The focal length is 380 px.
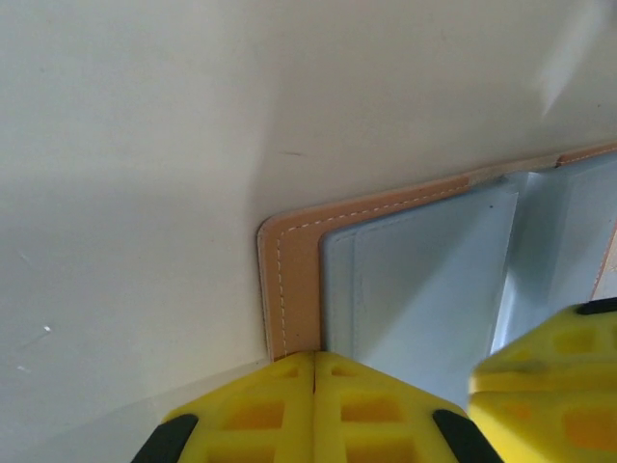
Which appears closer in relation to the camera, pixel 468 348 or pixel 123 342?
pixel 123 342

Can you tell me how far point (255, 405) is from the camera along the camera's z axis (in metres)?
0.07

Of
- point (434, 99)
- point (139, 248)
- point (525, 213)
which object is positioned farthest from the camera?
point (525, 213)

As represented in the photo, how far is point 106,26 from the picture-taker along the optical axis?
5.2 centimetres

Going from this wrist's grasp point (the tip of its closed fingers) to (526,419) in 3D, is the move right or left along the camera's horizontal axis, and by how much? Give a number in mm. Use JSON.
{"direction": "right", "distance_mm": 47}

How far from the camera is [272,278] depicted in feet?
0.26

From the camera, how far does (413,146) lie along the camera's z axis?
89 mm

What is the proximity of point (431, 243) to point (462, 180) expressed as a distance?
0.066 ft

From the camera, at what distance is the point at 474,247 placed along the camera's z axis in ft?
0.35

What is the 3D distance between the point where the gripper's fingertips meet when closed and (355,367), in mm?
16

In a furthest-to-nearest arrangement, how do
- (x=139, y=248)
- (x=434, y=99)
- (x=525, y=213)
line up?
1. (x=525, y=213)
2. (x=434, y=99)
3. (x=139, y=248)

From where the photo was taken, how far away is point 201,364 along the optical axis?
7.9 cm

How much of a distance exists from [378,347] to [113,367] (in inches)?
2.40

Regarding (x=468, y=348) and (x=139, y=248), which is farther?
(x=468, y=348)

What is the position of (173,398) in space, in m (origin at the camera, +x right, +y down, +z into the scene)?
(-0.028, 0.035, 0.078)

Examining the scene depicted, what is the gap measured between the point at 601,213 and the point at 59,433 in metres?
0.17

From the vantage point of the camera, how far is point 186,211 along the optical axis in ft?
0.22

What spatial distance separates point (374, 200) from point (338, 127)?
0.73 inches

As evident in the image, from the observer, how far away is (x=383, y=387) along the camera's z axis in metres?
0.07

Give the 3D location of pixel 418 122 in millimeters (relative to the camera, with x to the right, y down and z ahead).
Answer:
(26, -25, 88)

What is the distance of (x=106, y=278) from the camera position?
0.06m

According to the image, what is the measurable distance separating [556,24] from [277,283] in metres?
0.10

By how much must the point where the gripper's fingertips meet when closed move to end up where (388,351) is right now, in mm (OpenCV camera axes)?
(19, -3, 7)

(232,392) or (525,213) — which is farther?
(525,213)

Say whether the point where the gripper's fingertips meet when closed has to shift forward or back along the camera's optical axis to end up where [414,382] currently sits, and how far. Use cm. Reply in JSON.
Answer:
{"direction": "forward", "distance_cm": 1.9}

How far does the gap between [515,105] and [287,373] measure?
9.3 centimetres

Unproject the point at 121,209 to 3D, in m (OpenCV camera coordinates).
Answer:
(-0.030, -0.003, 0.061)
